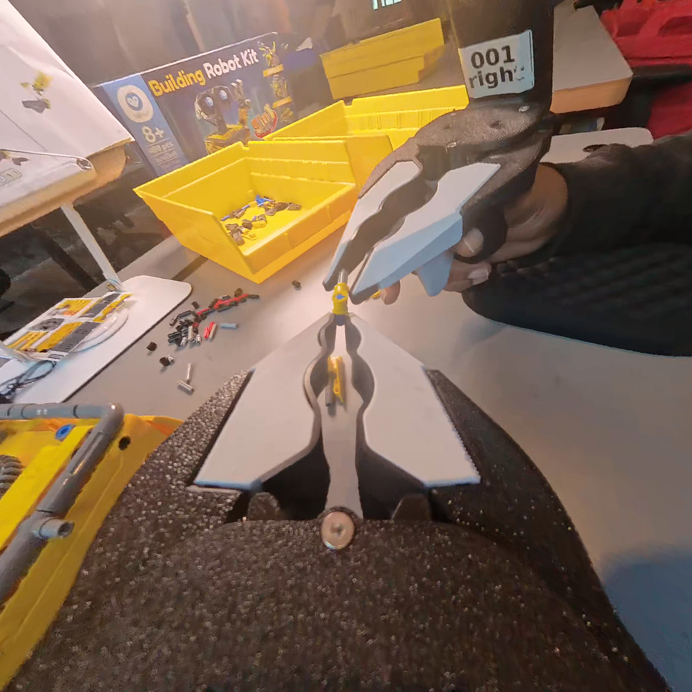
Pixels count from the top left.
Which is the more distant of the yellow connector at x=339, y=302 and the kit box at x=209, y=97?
The farther one is the kit box.
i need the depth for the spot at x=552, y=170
About 0.206 m from the camera.
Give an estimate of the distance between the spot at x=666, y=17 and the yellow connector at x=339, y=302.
The distance is about 1.042 m.
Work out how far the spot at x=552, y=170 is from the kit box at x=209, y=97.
roughly 0.579 m
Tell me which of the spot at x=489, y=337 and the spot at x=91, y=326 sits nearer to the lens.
The closer one is the spot at x=489, y=337.
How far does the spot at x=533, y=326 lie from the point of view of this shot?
It's roughly 0.242 m from the lens.
